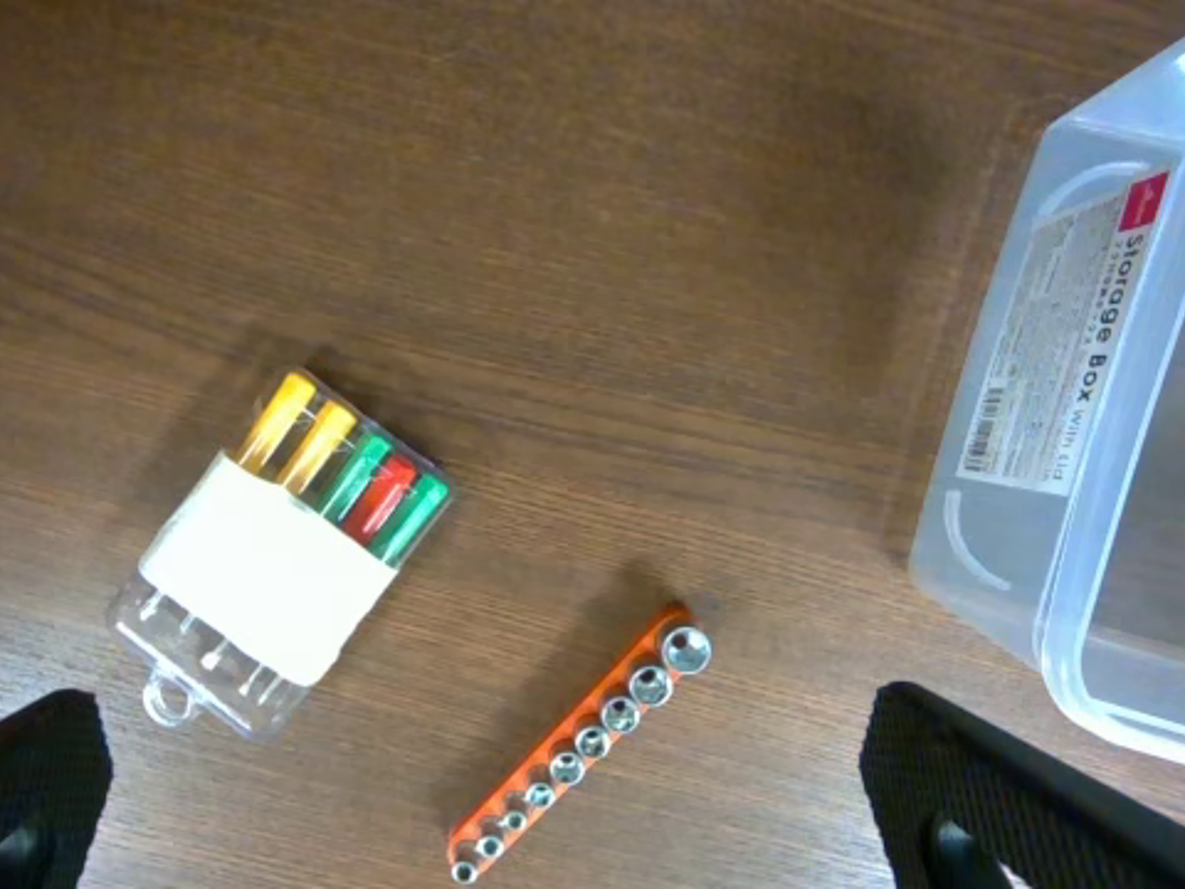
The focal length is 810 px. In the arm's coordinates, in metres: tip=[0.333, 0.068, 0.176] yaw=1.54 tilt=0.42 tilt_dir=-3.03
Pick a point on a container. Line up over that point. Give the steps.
Container: at (1094, 546)
Spot straight below the gripper: (523, 522)
Gap right in the picture ≈ 0.129 m
Gap up in the picture ≈ 0.010 m (as if seen from straight overhead; perspective puts the point's pixel below the landing spot)
Picture right, in the arm's axes = (cos(yaw), sin(yaw)) = (cos(1.54), sin(1.54)) = (0.031, 1.000)
Picture up, in the arm's axes = (-sin(yaw), cos(yaw)) = (-1.000, 0.031)
Move = gap right · picture right + gap up · picture up = 0.129 · (0.031, 1.000) + 0.010 · (-1.000, 0.031) = (-0.006, 0.129) m
New position = tip + move = (0.333, 0.068) + (-0.006, 0.129) = (0.327, 0.197) m
Length of the move = √((-0.006)² + 0.129²) = 0.129 m
Lined up to begin with (within 0.02 m)? 0.129 ≥ 0.02, so no
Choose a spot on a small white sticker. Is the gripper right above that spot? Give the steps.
Small white sticker: at (1040, 393)
Spot straight below the gripper: (523, 522)
Gap right in the picture ≈ 0.139 m
Gap up in the picture ≈ 0.044 m
Picture right, in the arm's axes = (cos(yaw), sin(yaw)) = (cos(1.54), sin(1.54)) = (0.031, 1.000)
Picture up, in the arm's axes = (-sin(yaw), cos(yaw)) = (-1.000, 0.031)
Move = gap right · picture right + gap up · picture up = 0.139 · (0.031, 1.000) + 0.044 · (-1.000, 0.031) = (-0.040, 0.140) m
New position = tip + move = (0.333, 0.068) + (-0.040, 0.140) = (0.293, 0.208) m
Length of the move = √((-0.040)² + 0.140²) = 0.146 m
Lined up (within 0.02 m)? 0.146 ≥ 0.02, so no
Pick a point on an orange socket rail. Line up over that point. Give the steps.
Orange socket rail: at (480, 826)
Spot straight below the gripper: (523, 522)
Gap right in the picture ≈ -0.014 m
Gap up in the picture ≈ -0.104 m
Picture right, in the arm's axes = (cos(yaw), sin(yaw)) = (cos(1.54), sin(1.54)) = (0.031, 1.000)
Picture up, in the arm's axes = (-sin(yaw), cos(yaw)) = (-1.000, 0.031)
Move = gap right · picture right + gap up · picture up = -0.014 · (0.031, 1.000) + (-0.104) · (-1.000, 0.031) = (0.104, -0.017) m
New position = tip + move = (0.333, 0.068) + (0.104, -0.017) = (0.437, 0.051) m
Length of the move = √(0.104² + (-0.017)²) = 0.105 m
Lined up to begin with (within 0.02 m)? 0.105 ≥ 0.02, so no
